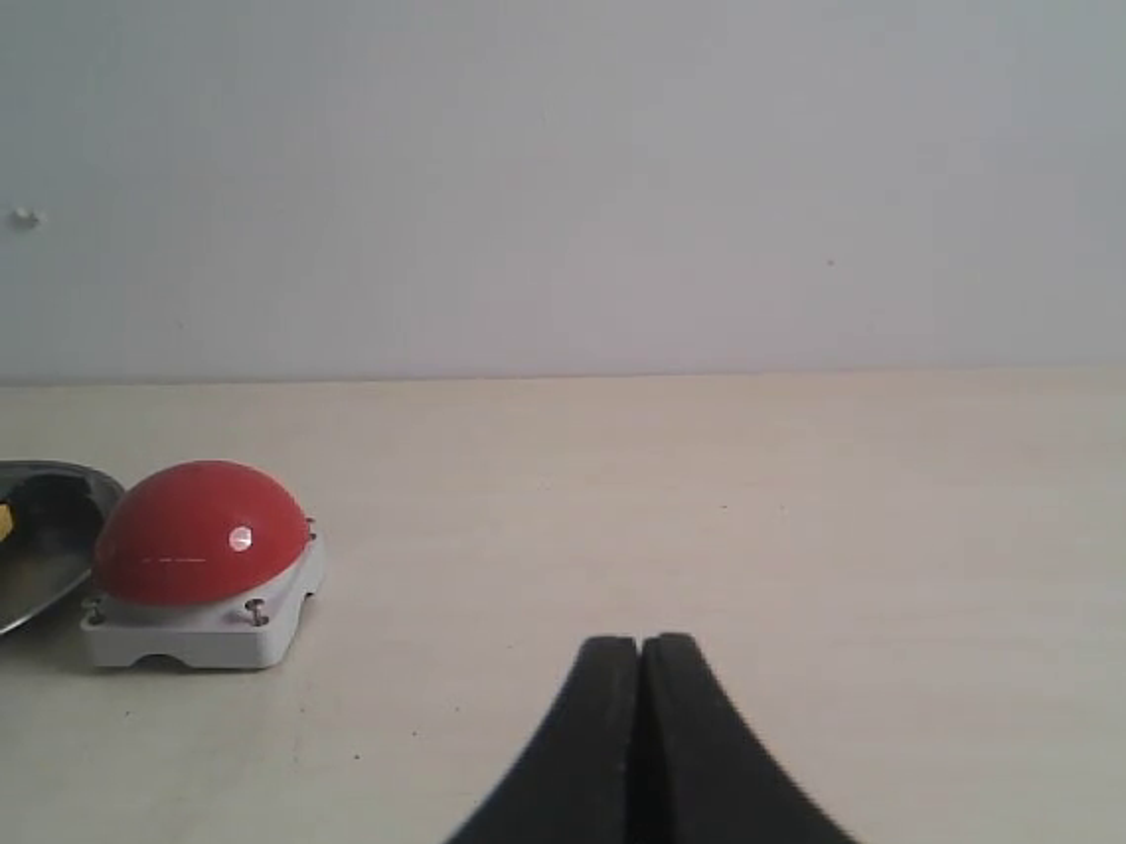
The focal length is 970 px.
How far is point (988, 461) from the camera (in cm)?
59.0
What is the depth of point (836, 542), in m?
0.51
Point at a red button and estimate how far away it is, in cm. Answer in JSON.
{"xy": [198, 534], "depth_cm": 41.5}
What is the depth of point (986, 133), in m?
0.64
